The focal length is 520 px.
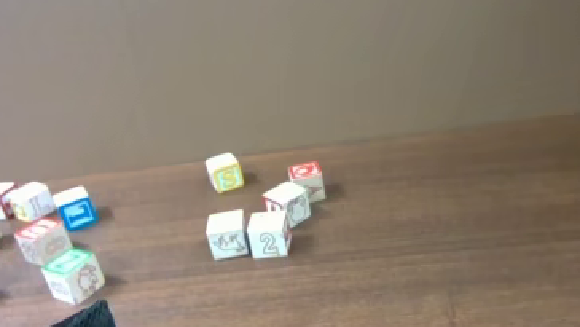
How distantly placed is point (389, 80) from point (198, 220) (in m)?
0.270

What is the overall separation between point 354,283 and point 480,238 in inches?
4.51

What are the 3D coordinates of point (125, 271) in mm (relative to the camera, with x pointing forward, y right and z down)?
(476, -140, 94)

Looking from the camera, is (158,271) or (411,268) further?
(158,271)

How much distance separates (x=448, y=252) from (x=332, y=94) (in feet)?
0.891

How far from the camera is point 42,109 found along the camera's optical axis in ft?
2.150

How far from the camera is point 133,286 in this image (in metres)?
0.454

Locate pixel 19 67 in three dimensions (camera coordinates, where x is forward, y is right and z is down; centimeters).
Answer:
(63.3, -30.5, -11.0)

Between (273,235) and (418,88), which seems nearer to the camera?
(273,235)

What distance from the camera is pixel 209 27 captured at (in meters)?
0.596

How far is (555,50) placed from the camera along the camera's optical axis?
1.889 ft

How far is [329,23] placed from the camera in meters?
0.583

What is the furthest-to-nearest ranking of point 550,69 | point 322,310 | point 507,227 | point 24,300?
1. point 550,69
2. point 24,300
3. point 507,227
4. point 322,310

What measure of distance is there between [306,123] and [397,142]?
114mm

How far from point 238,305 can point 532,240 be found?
24.2 centimetres

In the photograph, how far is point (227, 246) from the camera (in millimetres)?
459

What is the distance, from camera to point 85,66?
2.056ft

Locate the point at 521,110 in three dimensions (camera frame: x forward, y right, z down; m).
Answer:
(0.612, 0.290, -0.066)

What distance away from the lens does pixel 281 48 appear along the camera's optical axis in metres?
0.601

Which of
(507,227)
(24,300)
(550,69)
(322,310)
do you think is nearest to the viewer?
(322,310)

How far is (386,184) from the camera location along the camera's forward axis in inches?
20.94

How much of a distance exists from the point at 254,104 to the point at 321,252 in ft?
0.812

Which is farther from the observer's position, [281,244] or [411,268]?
[281,244]
